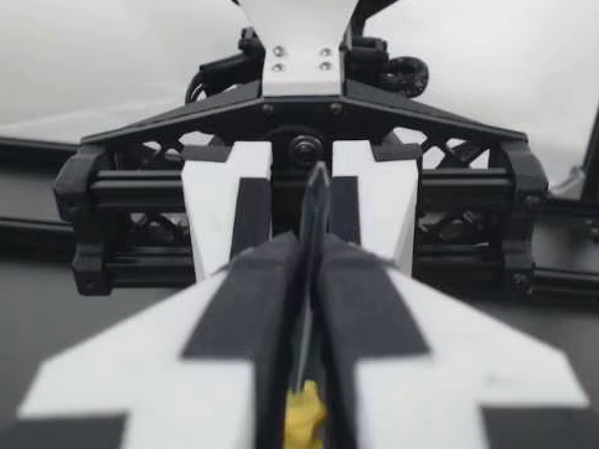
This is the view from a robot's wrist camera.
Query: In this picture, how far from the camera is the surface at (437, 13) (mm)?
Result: 769 millimeters
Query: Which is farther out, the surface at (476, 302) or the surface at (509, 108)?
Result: the surface at (509, 108)
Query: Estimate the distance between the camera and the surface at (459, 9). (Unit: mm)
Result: 763 millimeters
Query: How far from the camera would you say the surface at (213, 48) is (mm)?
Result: 834 millimeters
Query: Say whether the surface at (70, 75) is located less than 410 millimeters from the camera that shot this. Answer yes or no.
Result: no
